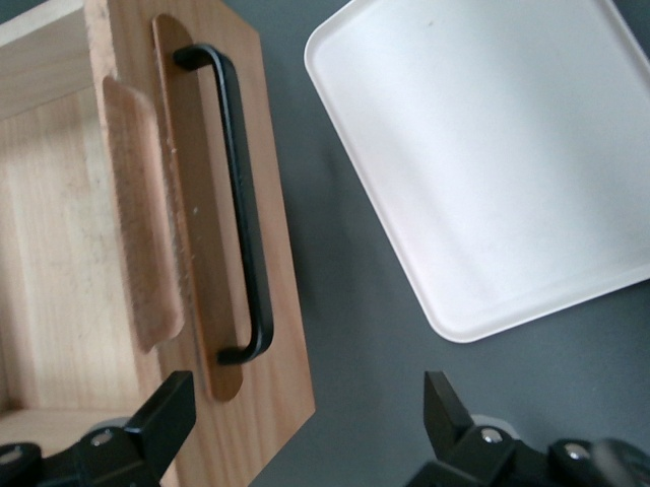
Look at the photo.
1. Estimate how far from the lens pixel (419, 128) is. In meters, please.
0.413
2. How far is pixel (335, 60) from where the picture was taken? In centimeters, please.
44.4
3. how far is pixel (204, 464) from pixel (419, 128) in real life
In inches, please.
14.1
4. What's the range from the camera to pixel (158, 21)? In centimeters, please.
19.9
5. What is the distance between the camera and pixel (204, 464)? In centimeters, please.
18.2
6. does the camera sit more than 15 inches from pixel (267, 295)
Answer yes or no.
No.
